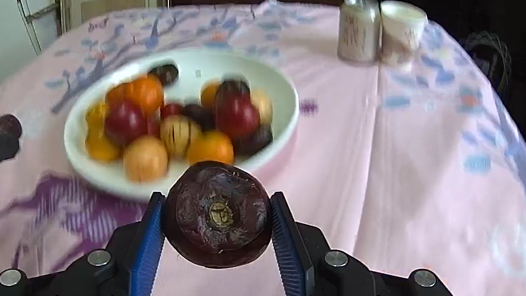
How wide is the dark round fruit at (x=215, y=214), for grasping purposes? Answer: Around 1.6 inches
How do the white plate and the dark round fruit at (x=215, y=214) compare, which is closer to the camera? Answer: The dark round fruit
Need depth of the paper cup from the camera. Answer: Around 13.5 inches
